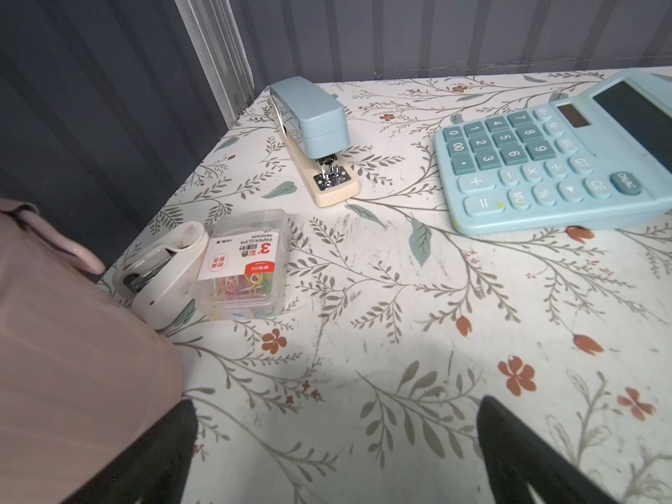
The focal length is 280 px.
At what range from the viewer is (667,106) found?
0.589ft

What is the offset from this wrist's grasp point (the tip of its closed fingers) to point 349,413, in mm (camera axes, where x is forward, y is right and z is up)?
(43, 7, -23)

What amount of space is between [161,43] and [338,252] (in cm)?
32.1

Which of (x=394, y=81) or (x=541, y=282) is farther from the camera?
(x=394, y=81)

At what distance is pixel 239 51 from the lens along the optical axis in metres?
0.40

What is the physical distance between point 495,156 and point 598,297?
108 millimetres

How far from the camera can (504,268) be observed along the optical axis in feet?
0.57

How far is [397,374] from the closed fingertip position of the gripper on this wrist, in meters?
0.06

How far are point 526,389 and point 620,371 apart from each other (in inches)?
1.74

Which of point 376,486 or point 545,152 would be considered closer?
point 376,486

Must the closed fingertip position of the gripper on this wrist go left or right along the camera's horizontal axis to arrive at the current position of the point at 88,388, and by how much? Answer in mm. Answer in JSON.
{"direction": "left", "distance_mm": 92}

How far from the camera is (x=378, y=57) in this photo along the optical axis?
0.36 metres

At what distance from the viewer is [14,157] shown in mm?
212

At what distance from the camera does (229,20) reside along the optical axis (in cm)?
37.0

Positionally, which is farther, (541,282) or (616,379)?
(541,282)

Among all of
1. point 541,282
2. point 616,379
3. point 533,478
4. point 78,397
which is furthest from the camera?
point 541,282

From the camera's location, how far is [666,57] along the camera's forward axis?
0.29m

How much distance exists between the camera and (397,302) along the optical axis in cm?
17.0

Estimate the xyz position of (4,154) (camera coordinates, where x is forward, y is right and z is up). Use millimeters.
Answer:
(207, -245, 68)

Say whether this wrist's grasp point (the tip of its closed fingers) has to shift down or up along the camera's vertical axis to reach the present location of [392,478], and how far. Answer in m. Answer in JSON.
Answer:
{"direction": "down", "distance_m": 0.040}

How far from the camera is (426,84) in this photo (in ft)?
1.11

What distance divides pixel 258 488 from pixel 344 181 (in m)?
0.19

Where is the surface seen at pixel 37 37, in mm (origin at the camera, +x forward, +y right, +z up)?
(219, -233, 157)

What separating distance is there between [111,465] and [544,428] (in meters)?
0.16

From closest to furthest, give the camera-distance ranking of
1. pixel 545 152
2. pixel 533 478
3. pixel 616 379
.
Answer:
pixel 533 478, pixel 616 379, pixel 545 152

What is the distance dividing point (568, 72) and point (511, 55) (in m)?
0.06

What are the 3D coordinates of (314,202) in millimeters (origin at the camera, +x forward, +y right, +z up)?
(237, -18, 39)
